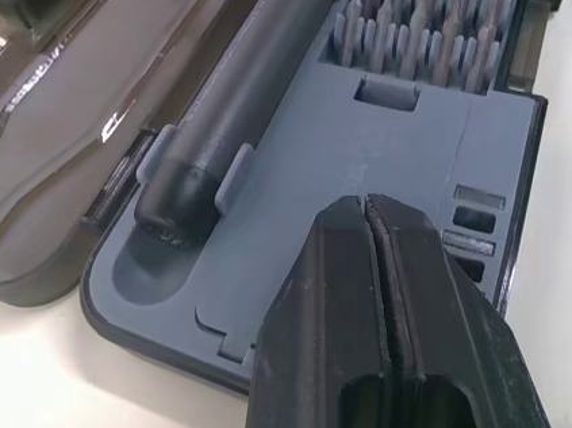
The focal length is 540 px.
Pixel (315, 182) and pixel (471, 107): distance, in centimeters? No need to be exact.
4 cm.

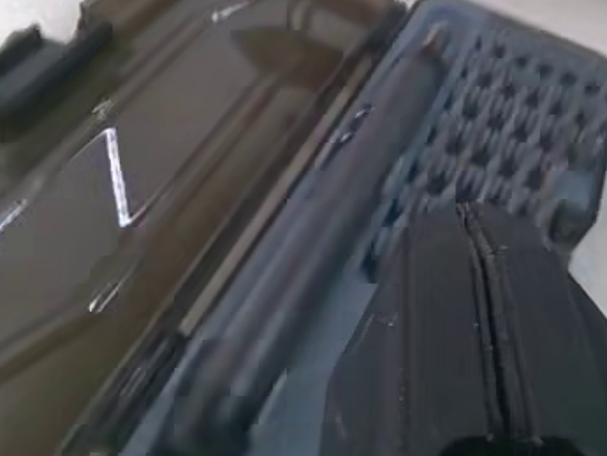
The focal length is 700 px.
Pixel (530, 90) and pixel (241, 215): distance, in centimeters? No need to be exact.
10 cm.

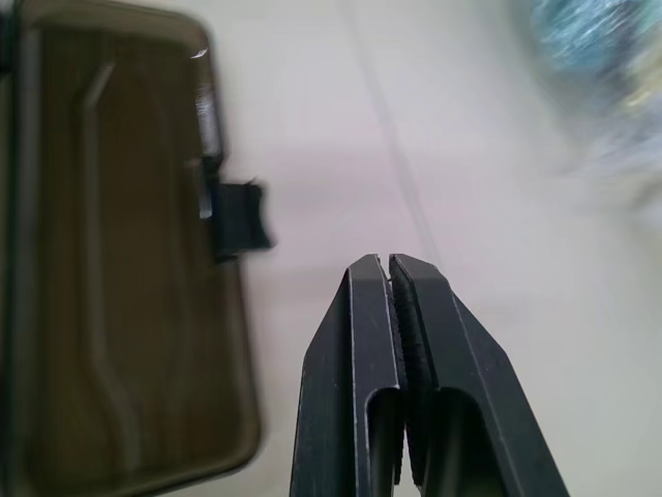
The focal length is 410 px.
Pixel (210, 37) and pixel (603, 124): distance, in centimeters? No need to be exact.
31 cm.

